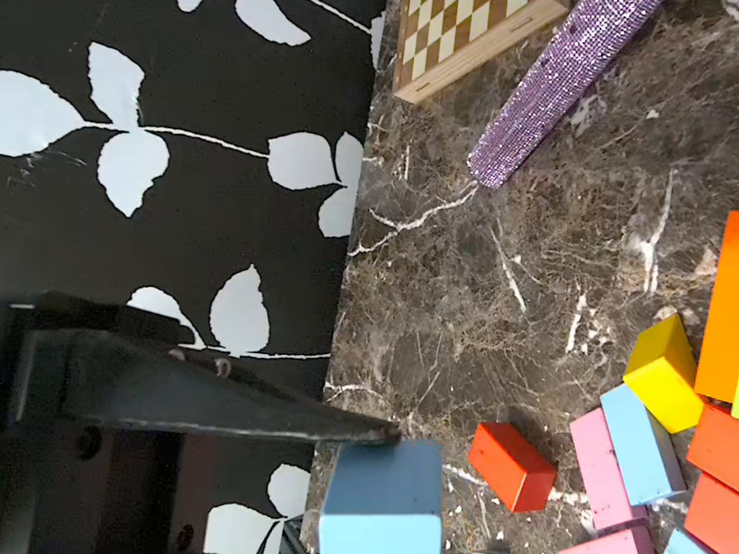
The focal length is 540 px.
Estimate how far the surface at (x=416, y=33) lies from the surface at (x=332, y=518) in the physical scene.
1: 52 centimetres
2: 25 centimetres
1
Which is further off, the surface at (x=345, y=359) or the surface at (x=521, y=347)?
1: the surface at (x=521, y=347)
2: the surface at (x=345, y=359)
2
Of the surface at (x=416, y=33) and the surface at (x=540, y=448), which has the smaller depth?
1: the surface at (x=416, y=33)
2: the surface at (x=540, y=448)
2
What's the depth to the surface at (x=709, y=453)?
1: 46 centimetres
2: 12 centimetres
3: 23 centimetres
3
